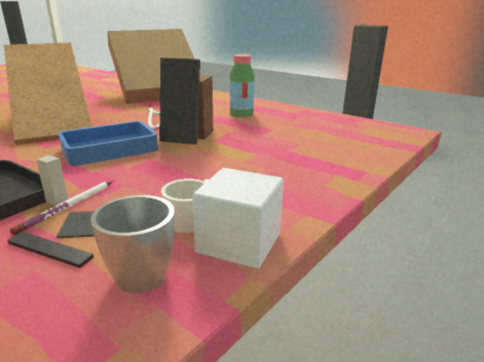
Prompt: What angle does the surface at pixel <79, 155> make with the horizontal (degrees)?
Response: 90 degrees

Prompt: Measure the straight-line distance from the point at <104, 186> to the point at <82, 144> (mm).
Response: 163 mm

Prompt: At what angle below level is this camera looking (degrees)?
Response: 25 degrees

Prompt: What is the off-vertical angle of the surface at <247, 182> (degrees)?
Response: 90 degrees

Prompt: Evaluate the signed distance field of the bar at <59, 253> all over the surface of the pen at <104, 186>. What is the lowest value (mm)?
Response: 4 mm

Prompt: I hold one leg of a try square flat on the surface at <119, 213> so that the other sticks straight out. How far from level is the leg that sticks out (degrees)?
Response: 4 degrees

